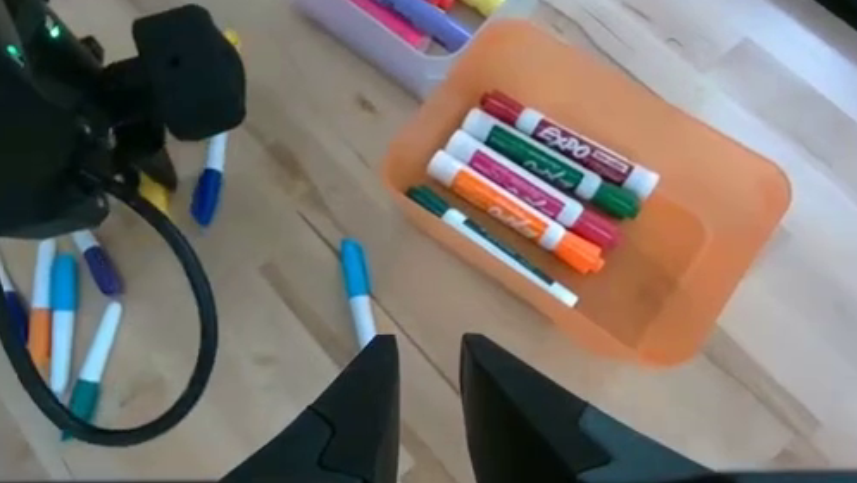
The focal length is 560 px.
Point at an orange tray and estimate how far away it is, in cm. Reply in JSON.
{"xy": [640, 321], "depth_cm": 33.6}
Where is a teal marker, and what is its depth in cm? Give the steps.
Position in the image: (552, 287)
Opposite edges: (413, 189), (575, 304)
Apparent size = √((575 − 413)² + (304 − 189)²) = 199 px
True size ≈ 11.9 cm
Depth = focal length × true size ÷ apparent size = 560 × 11.9 ÷ 199 = 33.5 cm
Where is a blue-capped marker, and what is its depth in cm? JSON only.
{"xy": [357, 280], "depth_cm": 34.6}
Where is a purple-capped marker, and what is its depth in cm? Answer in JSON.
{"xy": [100, 264], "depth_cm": 36.3}
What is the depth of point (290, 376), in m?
0.34
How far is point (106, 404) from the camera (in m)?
0.35
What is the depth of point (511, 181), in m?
0.35
